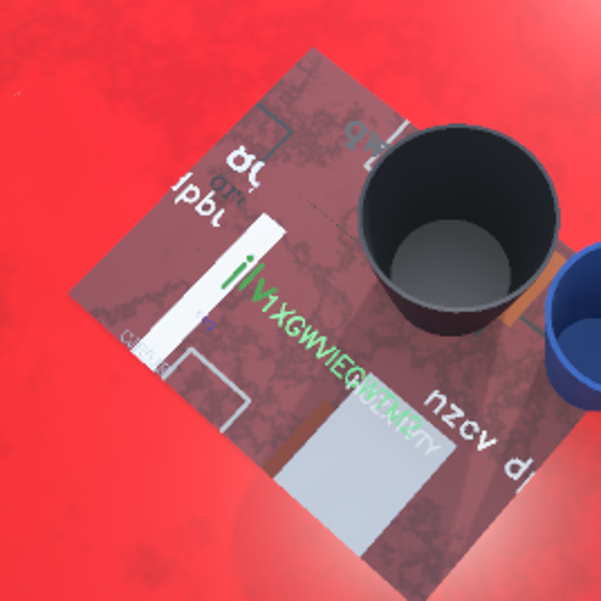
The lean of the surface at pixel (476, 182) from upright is 9 degrees.
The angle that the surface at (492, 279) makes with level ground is 0 degrees.
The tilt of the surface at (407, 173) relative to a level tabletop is 81 degrees.
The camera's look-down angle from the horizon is 71 degrees.
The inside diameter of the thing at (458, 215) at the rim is 9.4 cm.
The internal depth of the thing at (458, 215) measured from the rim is 8.4 cm.
